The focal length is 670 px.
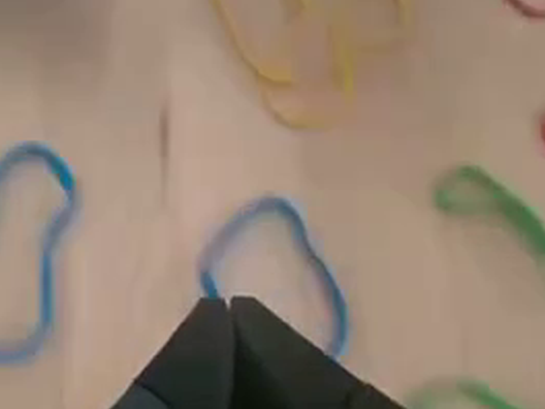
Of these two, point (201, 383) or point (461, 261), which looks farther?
point (461, 261)

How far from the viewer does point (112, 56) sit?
0.789 feet

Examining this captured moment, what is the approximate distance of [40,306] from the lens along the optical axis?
0.680ft

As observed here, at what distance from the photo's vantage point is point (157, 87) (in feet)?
0.794

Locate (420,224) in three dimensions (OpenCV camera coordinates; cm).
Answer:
(5.2, 0.7, 25.6)

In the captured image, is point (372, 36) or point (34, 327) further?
point (372, 36)

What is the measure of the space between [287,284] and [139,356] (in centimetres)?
5.7

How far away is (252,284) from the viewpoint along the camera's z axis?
0.756 ft

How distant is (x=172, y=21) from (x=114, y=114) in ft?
0.146

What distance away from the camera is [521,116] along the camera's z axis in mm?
283

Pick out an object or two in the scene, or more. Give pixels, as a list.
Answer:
- yellow band (294, 19)
- blue band (5, 248)
- green band (533, 232)

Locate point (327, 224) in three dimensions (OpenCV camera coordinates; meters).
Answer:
(0.018, 0.007, 0.245)

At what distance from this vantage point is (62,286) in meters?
0.211

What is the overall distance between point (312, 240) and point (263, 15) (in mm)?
90

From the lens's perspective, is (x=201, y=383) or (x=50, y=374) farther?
(x=50, y=374)

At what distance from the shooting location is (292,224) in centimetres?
24.1

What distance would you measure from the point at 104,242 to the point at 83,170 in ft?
0.087

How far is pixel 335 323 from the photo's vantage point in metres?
0.235
